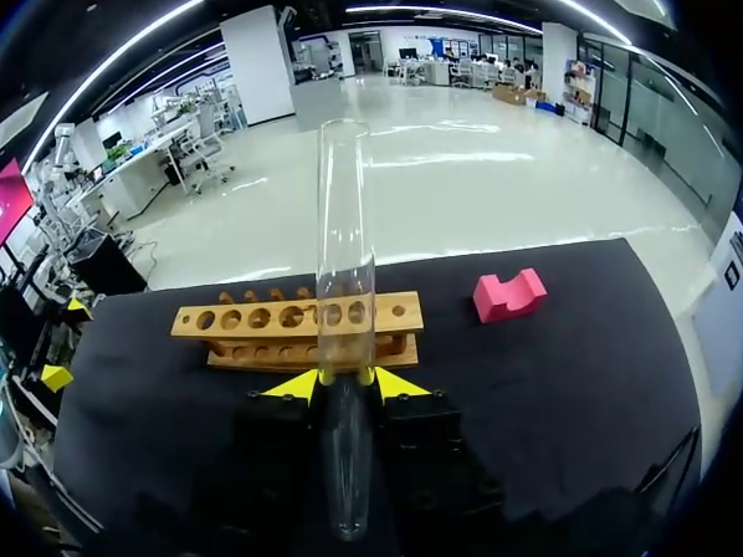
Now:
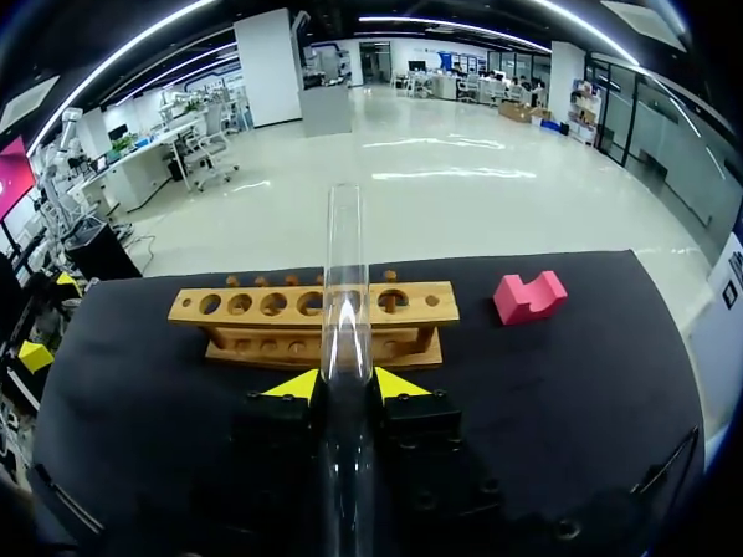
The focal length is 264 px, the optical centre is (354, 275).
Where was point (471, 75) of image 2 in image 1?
[463, 59]
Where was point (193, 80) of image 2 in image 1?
[183, 82]
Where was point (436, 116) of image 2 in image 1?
[430, 102]
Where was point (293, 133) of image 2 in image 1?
[287, 129]
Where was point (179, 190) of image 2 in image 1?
[178, 194]
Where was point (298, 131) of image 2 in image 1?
[292, 126]
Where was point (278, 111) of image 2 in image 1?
[271, 107]
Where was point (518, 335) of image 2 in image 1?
[498, 332]
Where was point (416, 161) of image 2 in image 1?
[411, 149]
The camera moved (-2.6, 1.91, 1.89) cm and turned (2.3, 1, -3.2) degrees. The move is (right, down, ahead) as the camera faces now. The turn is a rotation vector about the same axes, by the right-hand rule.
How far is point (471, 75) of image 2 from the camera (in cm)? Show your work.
In image 1: (463, 59)
Lens distortion: too large to triangulate
Estimated depth ≈ 454.9 cm
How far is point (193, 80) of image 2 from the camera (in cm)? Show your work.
In image 1: (183, 82)
Lens distortion: too large to triangulate
Estimated depth ≈ 380.2 cm
